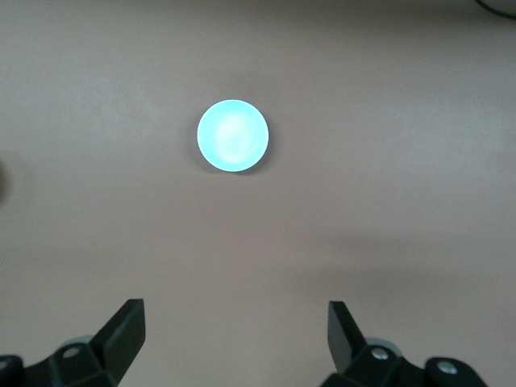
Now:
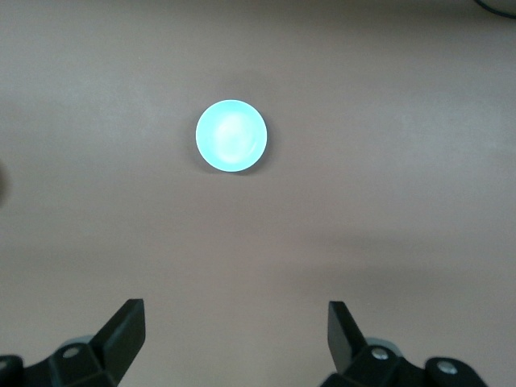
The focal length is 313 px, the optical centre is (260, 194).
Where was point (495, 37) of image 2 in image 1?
[496, 38]
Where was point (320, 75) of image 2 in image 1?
[321, 75]
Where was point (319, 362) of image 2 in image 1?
[319, 362]
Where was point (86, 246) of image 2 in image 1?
[87, 245]
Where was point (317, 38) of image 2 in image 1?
[318, 38]
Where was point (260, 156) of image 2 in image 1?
[261, 156]
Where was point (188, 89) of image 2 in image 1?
[189, 88]
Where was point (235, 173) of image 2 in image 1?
[237, 173]
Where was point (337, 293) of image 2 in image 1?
[337, 294]
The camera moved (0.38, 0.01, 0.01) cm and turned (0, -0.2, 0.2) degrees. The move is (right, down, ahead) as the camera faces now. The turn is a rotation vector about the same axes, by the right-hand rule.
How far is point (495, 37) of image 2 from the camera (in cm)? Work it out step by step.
Match in image 1: (496, 38)
Lens distortion: small
Corrected for the turn = (496, 38) rotated by (0, 0.2, -0.2) degrees = (497, 37)
Parallax in x = 497 - 495 = 2 px, too small to triangulate
Depth ≈ 56.8 cm
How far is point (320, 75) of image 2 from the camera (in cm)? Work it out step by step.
Match in image 1: (321, 75)
Lens distortion: small
Corrected for the turn = (321, 75) rotated by (0, 0.2, -0.2) degrees = (322, 75)
Parallax in x = 322 - 320 = 2 px, too small to triangulate
Depth ≈ 56.5 cm
